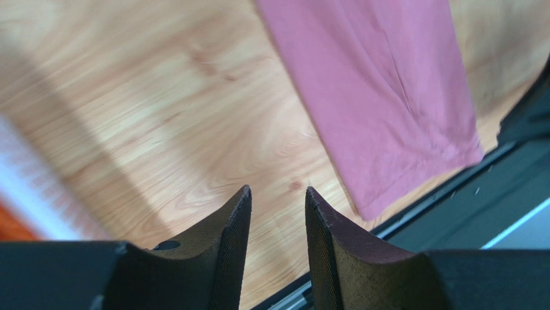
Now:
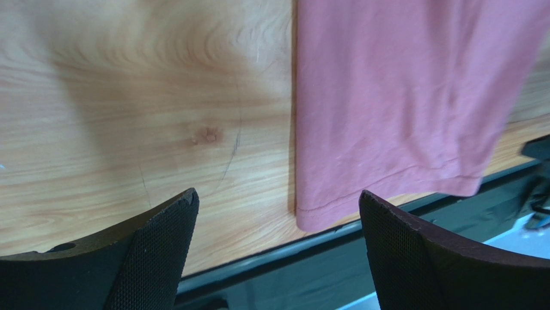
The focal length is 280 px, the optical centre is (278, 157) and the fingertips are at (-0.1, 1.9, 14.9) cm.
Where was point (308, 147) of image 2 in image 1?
[345, 173]
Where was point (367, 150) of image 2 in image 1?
[382, 162]
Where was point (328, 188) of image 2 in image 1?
[368, 191]
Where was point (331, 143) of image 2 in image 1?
[357, 166]
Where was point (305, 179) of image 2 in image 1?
[352, 190]
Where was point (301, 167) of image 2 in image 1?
[347, 184]
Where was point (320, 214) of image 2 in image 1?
[371, 207]
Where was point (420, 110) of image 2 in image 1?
[400, 130]
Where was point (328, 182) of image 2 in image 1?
[367, 187]
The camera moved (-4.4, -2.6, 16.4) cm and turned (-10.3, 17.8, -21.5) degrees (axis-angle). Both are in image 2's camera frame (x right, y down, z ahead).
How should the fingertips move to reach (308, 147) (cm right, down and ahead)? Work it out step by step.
In image 1: (345, 173)
Lens distortion: small
Corrected for the turn = (345, 173) rotated by (10.3, -17.8, 21.5) degrees = (258, 130)
Disparity in x = 258 − 308 = -50 px
Pixels from centre = 258 − 278 = -20 px
Depth = (focal length × move right − pixels from centre × move ahead) / disparity = (280 × (-4.4) − (-20) × 16.4) / (-50) = (-1232 − (-328)) / (-50) = -904 / (-50) = 18.1 cm
Right of the camera = (x − centre x) × depth / focal length = (308 − 278) × 18.1 / 280 = 1.9 cm
Down from the camera = (y − centre y) × depth / focal length = (147 − 157) × 18.1 / 280 = -0.6 cm
From the fingertips = (right, down, depth) − fingertips = (1.9, -0.6, 18.1) − (-0.1, 1.9, 14.9) = (2.0, -2.5, 3.2) cm
Would the fingertips close on that exact spot? no
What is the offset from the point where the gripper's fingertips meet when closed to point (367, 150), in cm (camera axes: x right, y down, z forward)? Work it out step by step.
In image 1: (382, 162)
Lens distortion: small
Corrected for the turn = (382, 162) rotated by (10.3, -17.8, 21.5) degrees = (293, 133)
Disparity in x = 293 − 367 = -74 px
Pixels from centre = 293 − 278 = 15 px
Depth = (focal length × move right − pixels from centre × move ahead) / disparity = (280 × (-4.4) − 15 × 16.4) / (-74) = (-1232 − 246) / (-74) = -1478 / (-74) = 20.0 cm
Right of the camera = (x − centre x) × depth / focal length = (367 − 278) × 20.0 / 280 = 6.4 cm
Down from the camera = (y − centre y) × depth / focal length = (150 − 157) × 20.0 / 280 = -0.5 cm
From the fingertips = (right, down, depth) − fingertips = (6.4, -0.5, 20.0) − (-0.1, 1.9, 14.9) = (6.5, -2.4, 5.1) cm
Would the fingertips close on that exact spot? no
